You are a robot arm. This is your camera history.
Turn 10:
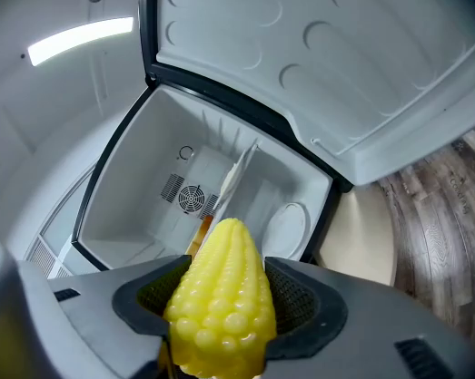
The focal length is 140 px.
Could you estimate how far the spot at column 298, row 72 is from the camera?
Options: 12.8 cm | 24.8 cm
12.8 cm

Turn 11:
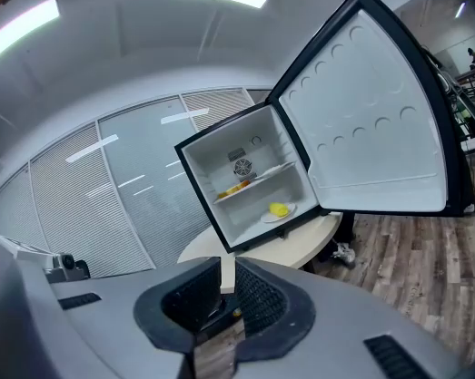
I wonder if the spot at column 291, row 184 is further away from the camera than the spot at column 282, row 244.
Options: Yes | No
Yes

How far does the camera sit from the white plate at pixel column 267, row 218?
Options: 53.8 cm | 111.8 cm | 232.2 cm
53.8 cm

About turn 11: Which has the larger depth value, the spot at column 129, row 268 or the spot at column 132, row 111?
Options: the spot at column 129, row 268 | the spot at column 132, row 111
the spot at column 132, row 111

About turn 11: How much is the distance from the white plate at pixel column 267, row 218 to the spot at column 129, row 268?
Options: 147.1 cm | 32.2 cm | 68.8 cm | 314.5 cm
147.1 cm

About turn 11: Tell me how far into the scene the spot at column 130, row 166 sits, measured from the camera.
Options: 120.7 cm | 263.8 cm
120.7 cm

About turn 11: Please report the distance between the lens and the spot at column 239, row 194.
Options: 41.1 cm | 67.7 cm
67.7 cm

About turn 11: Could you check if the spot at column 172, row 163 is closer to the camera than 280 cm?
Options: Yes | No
Yes

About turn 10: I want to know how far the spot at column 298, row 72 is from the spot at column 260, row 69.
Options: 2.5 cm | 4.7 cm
4.7 cm

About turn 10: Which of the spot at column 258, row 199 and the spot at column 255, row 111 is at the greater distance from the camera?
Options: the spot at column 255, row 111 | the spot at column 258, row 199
the spot at column 258, row 199

